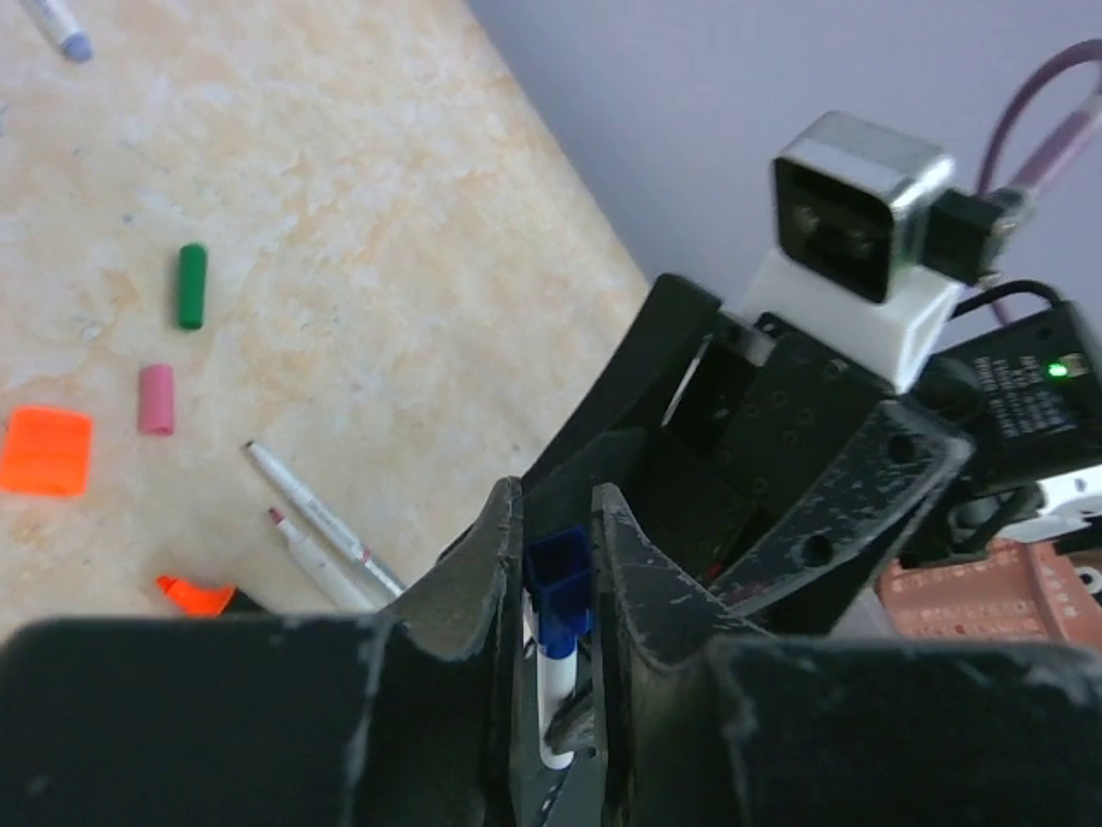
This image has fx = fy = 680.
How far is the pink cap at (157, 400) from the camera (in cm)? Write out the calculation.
Physical size ≈ 3.2 cm
Edge pixels: (157, 364), (157, 435)
Apparent size = 435 - 364 = 71 px
Distance = focal length * physical size / apparent size = 680 * 3.2 / 71 = 30.6 cm
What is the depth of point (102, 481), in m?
0.271
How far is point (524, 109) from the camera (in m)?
0.603
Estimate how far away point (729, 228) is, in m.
0.657
